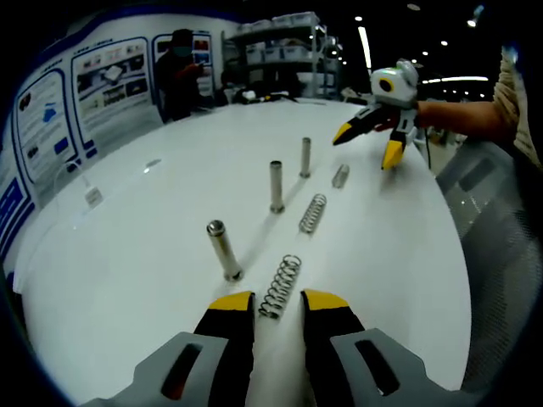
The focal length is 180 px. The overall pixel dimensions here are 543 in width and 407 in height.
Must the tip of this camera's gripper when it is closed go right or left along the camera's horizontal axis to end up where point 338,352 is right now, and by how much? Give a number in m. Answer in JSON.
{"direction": "right", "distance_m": 0.019}

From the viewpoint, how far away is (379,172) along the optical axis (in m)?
0.270

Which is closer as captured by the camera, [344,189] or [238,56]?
[344,189]

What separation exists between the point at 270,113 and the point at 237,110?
243 mm

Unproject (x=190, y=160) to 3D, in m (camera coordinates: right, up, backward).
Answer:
(-0.171, 0.096, -0.333)

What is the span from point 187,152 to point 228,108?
77.7cm

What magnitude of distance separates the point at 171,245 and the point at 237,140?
322mm

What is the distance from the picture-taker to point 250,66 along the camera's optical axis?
7.080 feet

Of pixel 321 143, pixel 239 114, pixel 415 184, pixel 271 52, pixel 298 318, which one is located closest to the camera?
pixel 298 318

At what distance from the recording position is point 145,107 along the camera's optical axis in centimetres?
140.4

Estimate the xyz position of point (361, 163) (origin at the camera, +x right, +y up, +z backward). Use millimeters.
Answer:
(160, 82, -298)

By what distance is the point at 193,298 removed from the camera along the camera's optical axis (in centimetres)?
12.0

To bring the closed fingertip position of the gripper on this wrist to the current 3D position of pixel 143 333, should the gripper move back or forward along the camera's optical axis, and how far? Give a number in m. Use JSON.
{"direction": "back", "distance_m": 0.027}

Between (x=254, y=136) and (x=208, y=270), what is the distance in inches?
14.68

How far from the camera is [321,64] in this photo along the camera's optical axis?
2.223 meters

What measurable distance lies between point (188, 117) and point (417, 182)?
1142 mm

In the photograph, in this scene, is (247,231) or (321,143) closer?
(247,231)

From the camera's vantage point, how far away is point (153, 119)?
0.769 metres

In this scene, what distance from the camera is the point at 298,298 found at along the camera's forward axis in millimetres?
122

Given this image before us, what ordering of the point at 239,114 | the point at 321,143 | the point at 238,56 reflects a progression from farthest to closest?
the point at 238,56 → the point at 239,114 → the point at 321,143

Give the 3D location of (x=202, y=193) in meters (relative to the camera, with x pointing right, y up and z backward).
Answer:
(-0.099, 0.019, -0.236)

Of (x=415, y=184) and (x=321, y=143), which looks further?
(x=321, y=143)

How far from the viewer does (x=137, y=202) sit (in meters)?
0.228

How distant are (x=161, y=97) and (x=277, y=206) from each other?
226.9 centimetres

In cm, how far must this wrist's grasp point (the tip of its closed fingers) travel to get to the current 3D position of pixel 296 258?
4.2

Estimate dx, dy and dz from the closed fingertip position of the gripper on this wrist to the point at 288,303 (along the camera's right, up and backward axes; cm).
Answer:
(0.7, -1.2, -0.4)

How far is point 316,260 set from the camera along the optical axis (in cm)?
14.8
